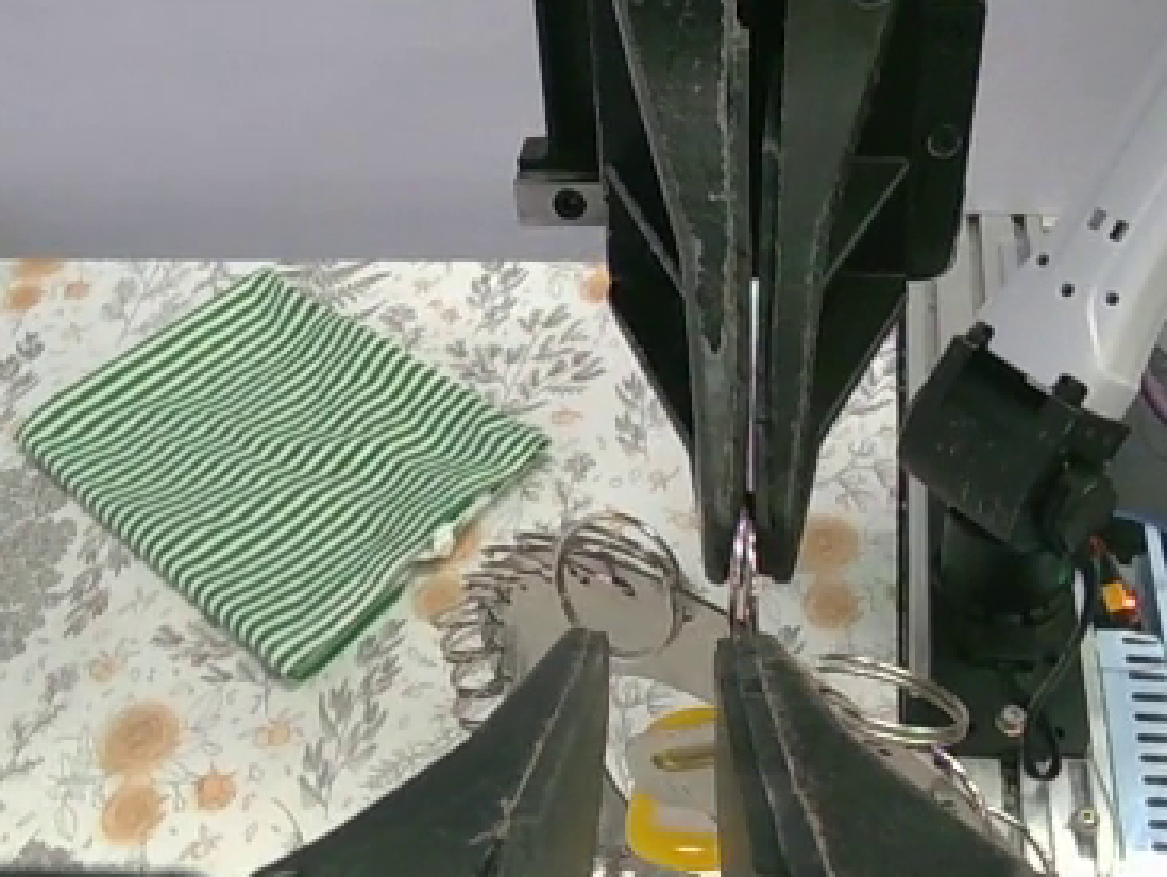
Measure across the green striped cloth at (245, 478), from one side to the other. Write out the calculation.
Actual size ≈ 19.4 cm
Opposite edges: (160, 572), (378, 335)
Apparent size = √((378 - 160)² + (572 - 335)²) = 322 px
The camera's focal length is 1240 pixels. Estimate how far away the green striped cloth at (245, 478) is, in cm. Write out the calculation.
Distance = focal length · actual size / apparent size = 1240 · 19.4 / 322 = 74.7 cm
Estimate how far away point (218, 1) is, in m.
0.781
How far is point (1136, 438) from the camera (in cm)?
69.1
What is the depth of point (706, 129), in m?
0.163
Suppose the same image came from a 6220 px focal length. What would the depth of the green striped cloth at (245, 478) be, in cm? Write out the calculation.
Distance = focal length · actual size / apparent size = 6220 · 19.4 / 322 = 374.7 cm
